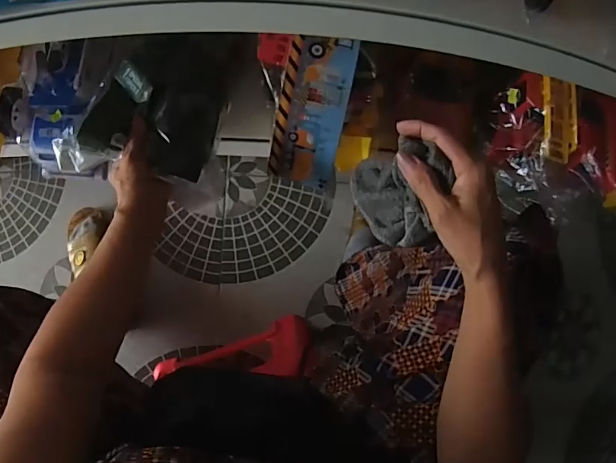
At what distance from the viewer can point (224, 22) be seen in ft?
1.819

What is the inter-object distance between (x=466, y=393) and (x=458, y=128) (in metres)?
0.447

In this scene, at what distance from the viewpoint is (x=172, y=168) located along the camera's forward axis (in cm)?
51.8

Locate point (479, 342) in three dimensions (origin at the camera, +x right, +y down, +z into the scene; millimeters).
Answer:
(142, 84, 357)

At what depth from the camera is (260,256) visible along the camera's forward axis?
0.814m

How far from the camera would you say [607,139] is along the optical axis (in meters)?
0.605

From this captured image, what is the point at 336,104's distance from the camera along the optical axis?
54.0 centimetres

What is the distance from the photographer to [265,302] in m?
0.809

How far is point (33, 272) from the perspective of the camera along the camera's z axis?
754 mm

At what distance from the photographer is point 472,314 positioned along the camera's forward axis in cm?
35.9

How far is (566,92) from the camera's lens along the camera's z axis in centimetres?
58.5

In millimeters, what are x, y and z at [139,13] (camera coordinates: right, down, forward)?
(-187, -269, 499)

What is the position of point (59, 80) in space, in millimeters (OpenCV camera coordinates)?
(-326, -217, 556)
